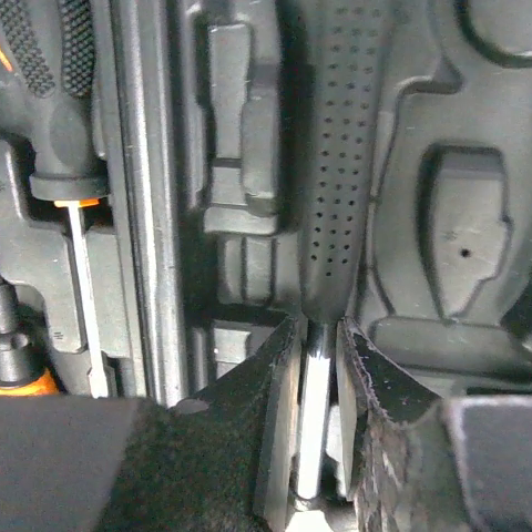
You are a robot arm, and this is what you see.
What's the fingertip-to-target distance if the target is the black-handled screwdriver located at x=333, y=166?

56 millimetres.

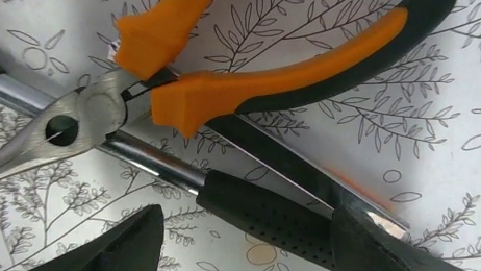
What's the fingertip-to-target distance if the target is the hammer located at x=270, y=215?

9 millimetres.

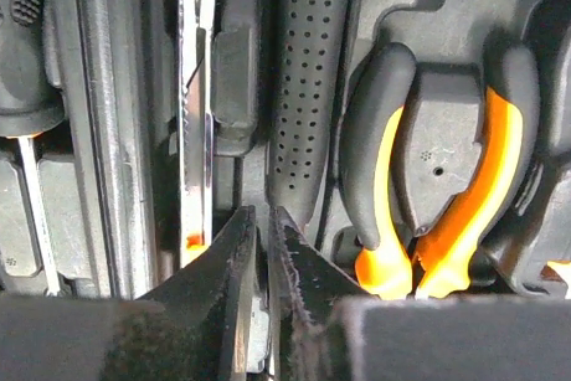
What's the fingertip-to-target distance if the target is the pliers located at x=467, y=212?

71 millimetres.

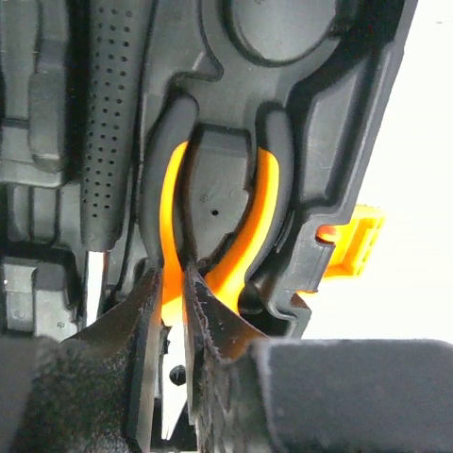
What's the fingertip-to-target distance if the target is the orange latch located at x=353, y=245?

91 millimetres.

